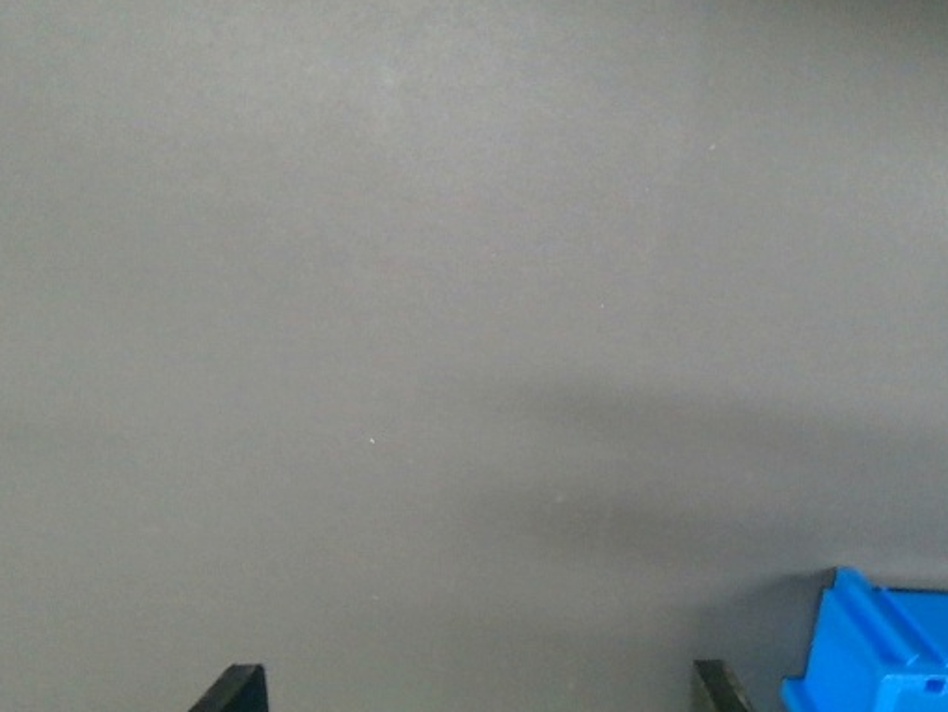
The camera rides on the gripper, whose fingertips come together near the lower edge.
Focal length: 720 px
Relative to the gripper, the blue bin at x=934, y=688 is on the right.
The blue bin appears at a camera distance of forty-nine centimetres.
